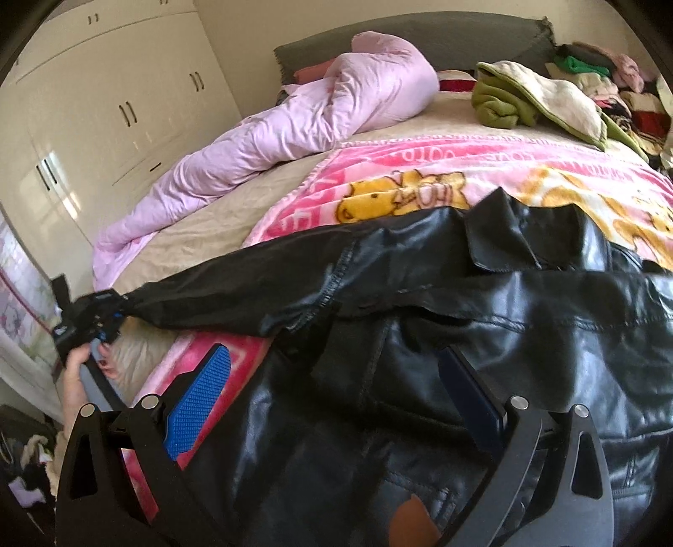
What's the camera's distance to the surface at 427,205?
The camera is 33.9 cm from the surface at 427,205.
depth from camera for the surface at 322,194
Roughly 42.5 cm from the viewpoint.
What's the distance between the surface at 186,150 and the surface at 248,283?
Looks like 219.1 cm.
Which of the surface at 366,369 or the surface at 157,260 is the shorter distance from the camera?
The surface at 366,369, I think.
checking depth order, the surface at 186,150 or the surface at 248,283 nearer the camera?
The surface at 248,283 is closer to the camera.
Estimate the camera's range to the surface at 547,293.
I'd estimate 16.8 cm.
